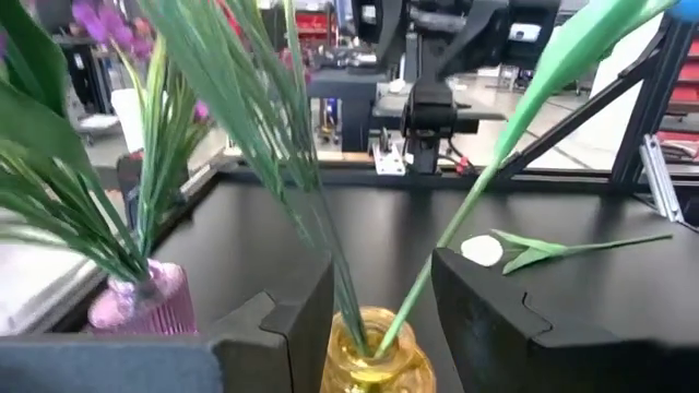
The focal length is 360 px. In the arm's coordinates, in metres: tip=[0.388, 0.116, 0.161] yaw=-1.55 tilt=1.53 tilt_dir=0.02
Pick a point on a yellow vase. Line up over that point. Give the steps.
Yellow vase: at (371, 355)
Where the gripper would land: below the picture
Error right in the picture ≈ 0.000 m
Error up in the picture ≈ 0.035 m
Picture right, in the arm's axes = (cos(yaw), sin(yaw)) = (cos(-1.55), sin(-1.55)) = (0.021, -1.000)
Picture up, in the arm's axes = (-sin(yaw), cos(yaw)) = (1.000, 0.021)
Move = error right × picture right + error up × picture up = 0.000 × (0.021, -1.000) + 0.035 × (1.000, 0.021) = (0.035, 0.001) m
Target = tip + move = (0.388, 0.116) + (0.035, 0.001) = (0.423, 0.117) m
Length of the move = √(0.035² + 0.001²) = 0.035 m
Lined up to begin with (within 0.02 m)? 0.035 ≥ 0.02, so no
